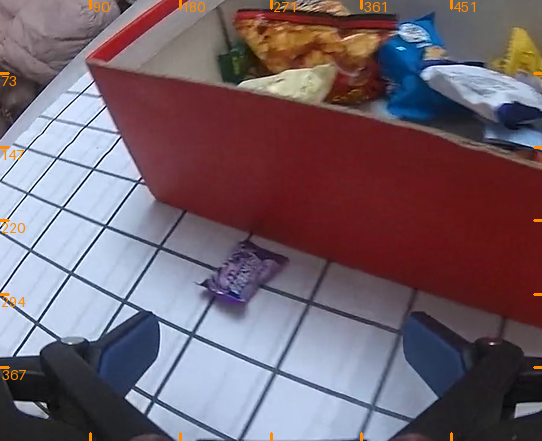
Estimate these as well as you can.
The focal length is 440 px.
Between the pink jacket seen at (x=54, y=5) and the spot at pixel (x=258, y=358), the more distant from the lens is the pink jacket seen at (x=54, y=5).
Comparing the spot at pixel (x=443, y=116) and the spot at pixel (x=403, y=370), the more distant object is the spot at pixel (x=443, y=116).
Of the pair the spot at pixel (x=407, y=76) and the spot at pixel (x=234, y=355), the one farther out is the spot at pixel (x=407, y=76).
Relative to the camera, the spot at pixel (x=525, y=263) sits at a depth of 150 mm.
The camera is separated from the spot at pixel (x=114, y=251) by 261 mm.
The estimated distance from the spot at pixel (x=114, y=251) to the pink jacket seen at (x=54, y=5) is 860 mm.
